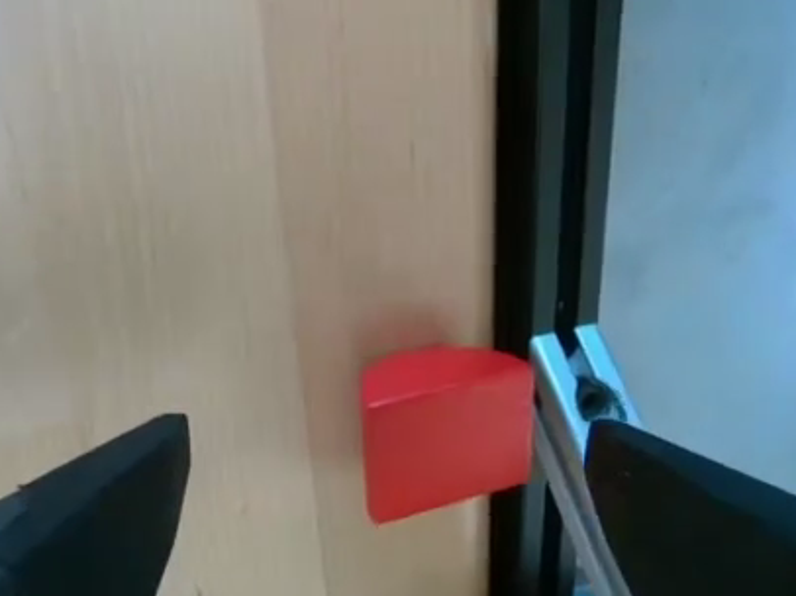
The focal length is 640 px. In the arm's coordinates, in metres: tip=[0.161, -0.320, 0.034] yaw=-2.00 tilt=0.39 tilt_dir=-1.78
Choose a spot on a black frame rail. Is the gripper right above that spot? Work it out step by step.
Black frame rail: pixel (522, 216)
Going straight down, the gripper lands at: (304, 384)
Gap right in the picture ≈ 0.051 m
Gap up in the picture ≈ 0.037 m
Picture right, in the arm's axes = (cos(yaw), sin(yaw)) = (cos(-2.00), sin(-2.00)) = (-0.416, -0.909)
Picture up, in the arm's axes = (-sin(yaw), cos(yaw)) = (0.909, -0.416)
Move = gap right × picture right + gap up × picture up = 0.051 × (-0.416, -0.909) + 0.037 × (0.909, -0.416) = (0.012, -0.062) m
Target = tip + move = (0.161, -0.320) + (0.012, -0.062) = (0.173, -0.382) m
Length of the move = √(0.012² + (-0.062)²) = 0.063 m
Lined up (within 0.02 m)? 0.063 ≥ 0.02, so no
